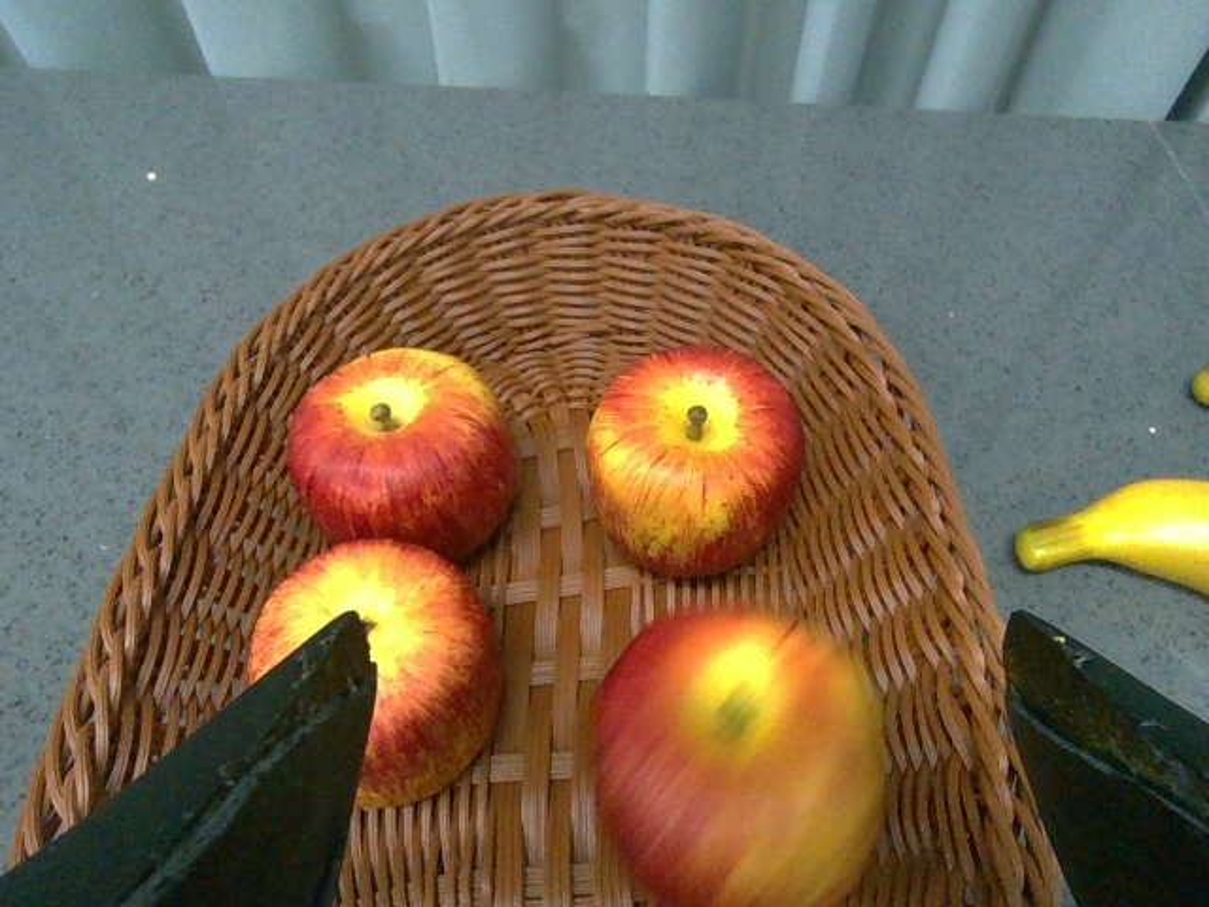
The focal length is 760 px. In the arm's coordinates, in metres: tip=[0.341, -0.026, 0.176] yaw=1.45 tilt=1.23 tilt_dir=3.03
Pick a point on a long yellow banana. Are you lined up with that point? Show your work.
Long yellow banana: pixel (1147, 528)
Going straight down, the gripper lands at: (640, 805)
Gap right in the picture ≈ 0.185 m
Gap up in the picture ≈ 0.108 m
Picture right, in the arm's axes = (cos(yaw), sin(yaw)) = (cos(1.45), sin(1.45)) = (0.121, 0.993)
Picture up, in the arm's axes = (-sin(yaw), cos(yaw)) = (-0.993, 0.121)
Move = gap right × picture right + gap up × picture up = 0.185 × (0.121, 0.993) + 0.108 × (-0.993, 0.121) = (-0.085, 0.197) m
Target = tip + move = (0.341, -0.026) + (-0.085, 0.197) = (0.256, 0.171) m
Distance to move = √((-0.085)² + 0.197²) = 0.215 m
Lined up (within 0.02 m)? 0.215 ≥ 0.02, so no
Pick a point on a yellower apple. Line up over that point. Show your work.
Yellower apple: pixel (694, 452)
Going straight down, the gripper lands at: (640, 805)
Gap right in the picture ≈ 0.018 m
Gap up in the picture ≈ 0.099 m
Picture right, in the arm's axes = (cos(yaw), sin(yaw)) = (cos(1.45), sin(1.45)) = (0.121, 0.993)
Picture up, in the arm's axes = (-sin(yaw), cos(yaw)) = (-0.993, 0.121)
Move = gap right × picture right + gap up × picture up = 0.018 × (0.121, 0.993) + 0.099 × (-0.993, 0.121) = (-0.096, 0.030) m
Target = tip + move = (0.341, -0.026) + (-0.096, 0.030) = (0.245, 0.004) m
Distance to move = √((-0.096)² + 0.030²) = 0.101 m
Lined up before moving (within 0.02 m)? 0.101 ≥ 0.02, so no
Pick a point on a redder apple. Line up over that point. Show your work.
Redder apple: pixel (737, 726)
Going straight down, the gripper lands at: (640, 805)
Gap right in the picture ≈ 0.021 m
Gap up in the picture ≈ 0.014 m
Picture right, in the arm's axes = (cos(yaw), sin(yaw)) = (cos(1.45), sin(1.45)) = (0.121, 0.993)
Picture up, in the arm's axes = (-sin(yaw), cos(yaw)) = (-0.993, 0.121)
Move = gap right × picture right + gap up × picture up = 0.021 × (0.121, 0.993) + 0.014 × (-0.993, 0.121) = (-0.011, 0.023) m
Target = tip + move = (0.341, -0.026) + (-0.011, 0.023) = (0.330, -0.003) m
Distance to move = √((-0.011)² + 0.023²) = 0.025 m
Lined up before moving (within 0.02 m)? 0.025 ≥ 0.02, so no
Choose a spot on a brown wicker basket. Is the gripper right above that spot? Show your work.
Brown wicker basket: pixel (552, 288)
Going straight down, the gripper lands at: (640, 805)
Gap right in the picture ≈ -0.032 m
Gap up in the picture ≈ 0.218 m
Picture right, in the arm's axes = (cos(yaw), sin(yaw)) = (cos(1.45), sin(1.45)) = (0.121, 0.993)
Picture up, in the arm's axes = (-sin(yaw), cos(yaw)) = (-0.993, 0.121)
Move = gap right × picture right + gap up × picture up = -0.032 × (0.121, 0.993) + 0.218 × (-0.993, 0.121) = (-0.220, -0.005) m
Target = tip + move = (0.341, -0.026) + (-0.220, -0.005) = (0.121, -0.031) m
Distance to move = √((-0.220)² + (-0.005)²) = 0.220 m
Lined up (within 0.02 m)? 0.220 ≥ 0.02, so no
